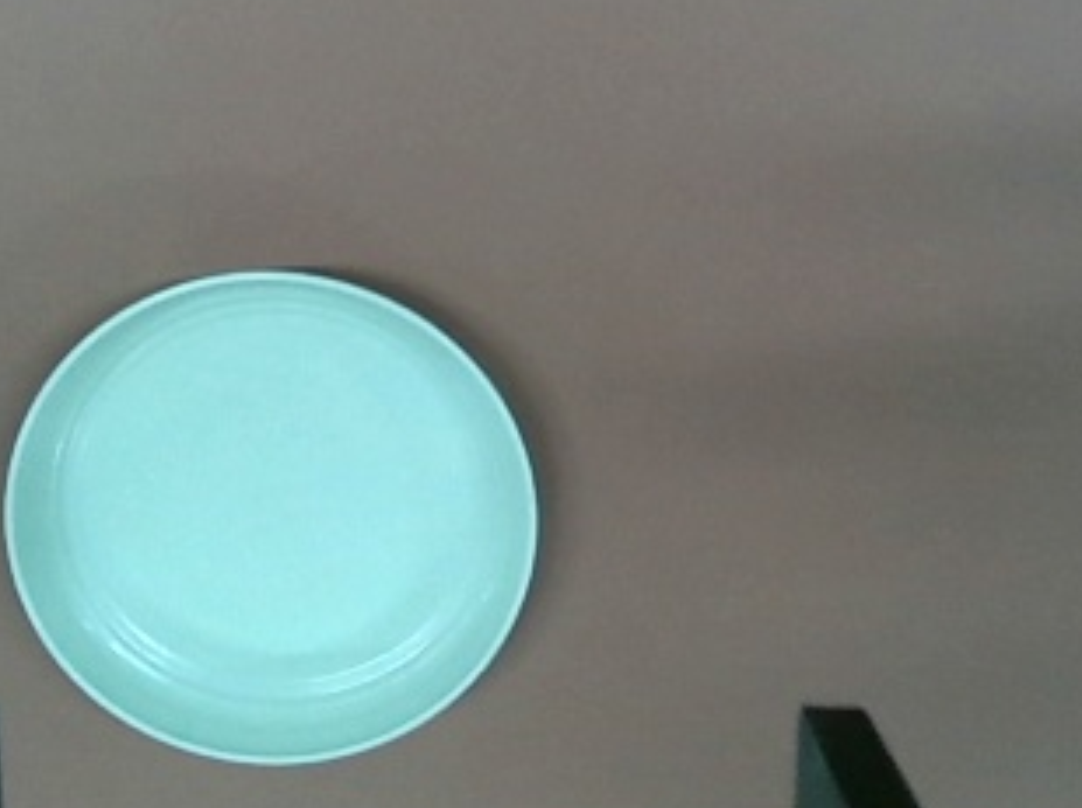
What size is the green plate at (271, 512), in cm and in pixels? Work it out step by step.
Actual size ≈ 20.1 cm
Edge pixels: (5, 519), (541, 519)
Size in the image = 541 - 5 = 536 px
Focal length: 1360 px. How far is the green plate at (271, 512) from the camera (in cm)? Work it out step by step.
Depth = focal length × actual size / size in the image = 1360 × 20.1 / 536 = 51.0 cm
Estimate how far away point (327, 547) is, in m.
0.534
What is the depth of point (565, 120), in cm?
50.3
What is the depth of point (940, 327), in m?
0.524
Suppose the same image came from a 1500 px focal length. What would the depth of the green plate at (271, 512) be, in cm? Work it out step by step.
Depth = focal length × actual size / size in the image = 1500 × 20.1 / 536 = 56.3 cm
